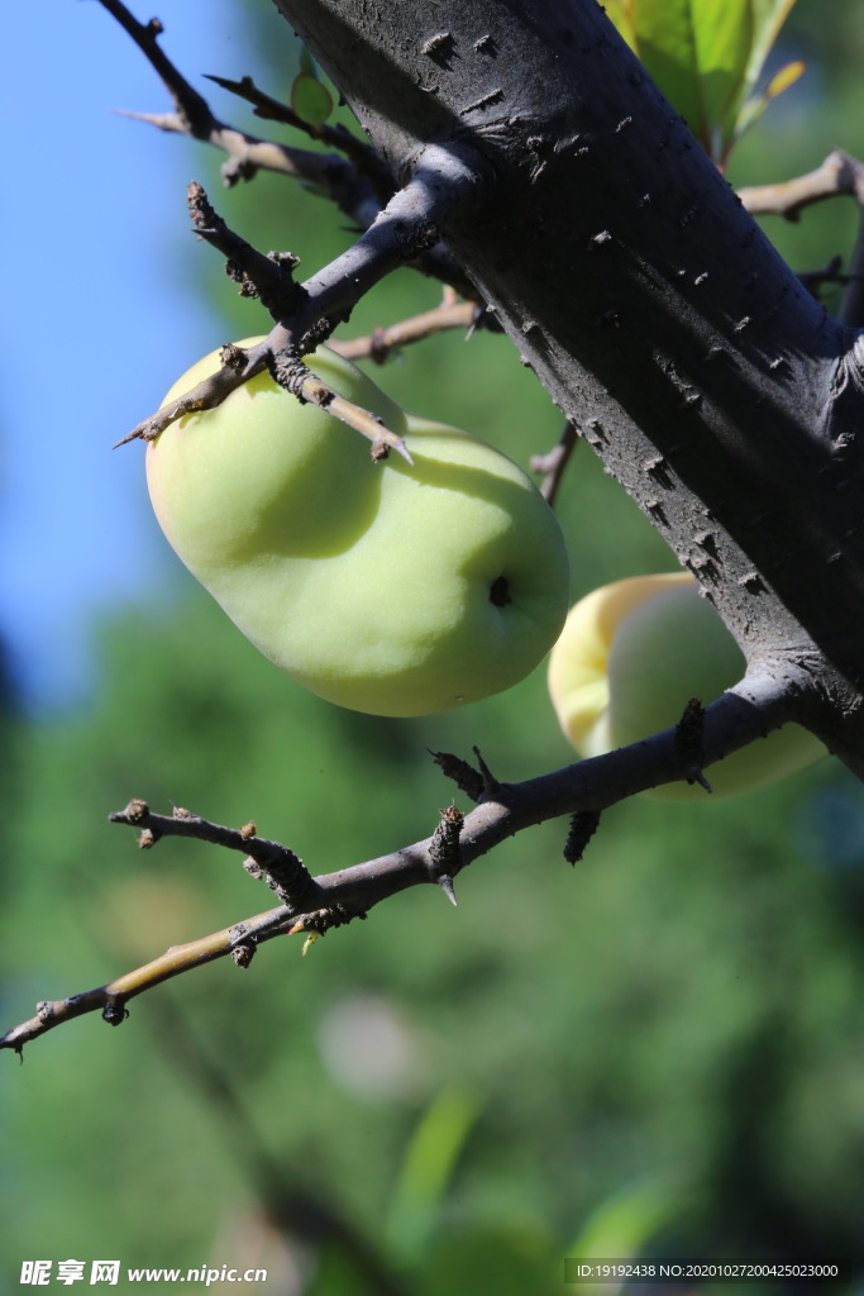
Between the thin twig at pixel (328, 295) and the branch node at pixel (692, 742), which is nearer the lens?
the thin twig

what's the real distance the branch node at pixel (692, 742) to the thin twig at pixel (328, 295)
9 centimeters

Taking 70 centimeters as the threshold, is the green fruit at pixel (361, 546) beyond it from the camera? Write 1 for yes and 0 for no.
0

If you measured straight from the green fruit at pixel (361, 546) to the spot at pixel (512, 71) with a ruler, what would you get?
8 centimeters

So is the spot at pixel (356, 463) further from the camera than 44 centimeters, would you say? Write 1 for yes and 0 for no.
0

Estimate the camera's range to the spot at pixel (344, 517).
28 centimeters

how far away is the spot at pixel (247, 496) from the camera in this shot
27 centimeters

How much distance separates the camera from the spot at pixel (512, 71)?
25 centimeters

